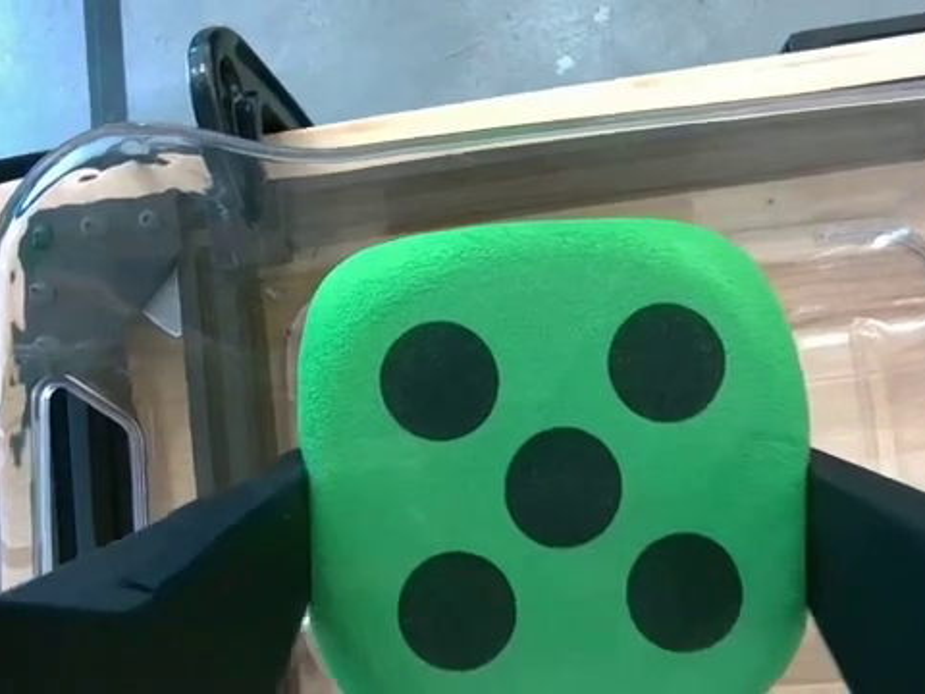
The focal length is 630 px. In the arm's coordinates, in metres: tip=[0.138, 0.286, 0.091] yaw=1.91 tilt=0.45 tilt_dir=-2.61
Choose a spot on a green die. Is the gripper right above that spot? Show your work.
Green die: pixel (554, 411)
Going straight down, the gripper lands at: (554, 461)
Error right in the picture ≈ 0.001 m
Error up in the picture ≈ 0.009 m
Picture right, in the arm's axes = (cos(yaw), sin(yaw)) = (cos(1.91), sin(1.91)) = (-0.333, 0.943)
Picture up, in the arm's axes = (-sin(yaw), cos(yaw)) = (-0.943, -0.333)
Move = error right · picture right + error up · picture up = 0.001 · (-0.333, 0.943) + 0.009 · (-0.943, -0.333) = (-0.009, -0.002) m
New position = tip + move = (0.138, 0.286) + (-0.009, -0.002) = (0.129, 0.284) m
Distance to move = √((-0.009)² + (-0.002)²) = 0.009 m
Lined up (within 0.02 m)? 0.009 < 0.02, so yes
